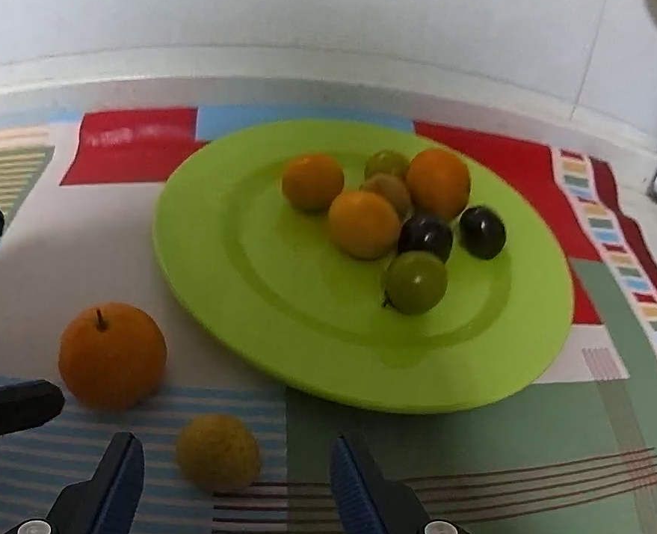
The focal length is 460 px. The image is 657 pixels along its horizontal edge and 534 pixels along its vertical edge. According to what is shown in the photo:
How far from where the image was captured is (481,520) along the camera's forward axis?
144mm

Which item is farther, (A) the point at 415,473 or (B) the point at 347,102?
(B) the point at 347,102

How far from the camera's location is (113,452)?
0.09 m

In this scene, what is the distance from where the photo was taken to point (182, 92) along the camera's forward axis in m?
0.30

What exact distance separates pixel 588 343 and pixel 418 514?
7.30 inches

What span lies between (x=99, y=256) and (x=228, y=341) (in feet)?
0.32

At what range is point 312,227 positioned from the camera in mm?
240

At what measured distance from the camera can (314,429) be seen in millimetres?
162

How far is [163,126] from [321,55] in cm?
12.5

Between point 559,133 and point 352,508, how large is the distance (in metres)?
0.36

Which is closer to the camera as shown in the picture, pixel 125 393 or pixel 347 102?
pixel 125 393

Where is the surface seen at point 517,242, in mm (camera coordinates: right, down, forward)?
(108, -16, 248)

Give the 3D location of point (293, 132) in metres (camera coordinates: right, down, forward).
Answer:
(-0.020, -0.088, 0.291)

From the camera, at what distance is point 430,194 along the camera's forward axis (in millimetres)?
244

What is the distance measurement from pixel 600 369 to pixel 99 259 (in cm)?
26.5

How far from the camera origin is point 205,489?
13.6 cm

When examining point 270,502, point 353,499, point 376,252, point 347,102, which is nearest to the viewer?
point 353,499

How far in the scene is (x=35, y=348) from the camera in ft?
0.54

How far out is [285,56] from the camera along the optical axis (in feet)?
1.01

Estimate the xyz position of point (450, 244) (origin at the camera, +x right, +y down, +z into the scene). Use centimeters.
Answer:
(5.9, -1.1, 21.8)

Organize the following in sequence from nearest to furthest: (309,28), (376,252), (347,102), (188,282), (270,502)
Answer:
(270,502) → (188,282) → (376,252) → (309,28) → (347,102)

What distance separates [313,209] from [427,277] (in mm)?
80

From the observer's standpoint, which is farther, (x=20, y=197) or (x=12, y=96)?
(x=12, y=96)
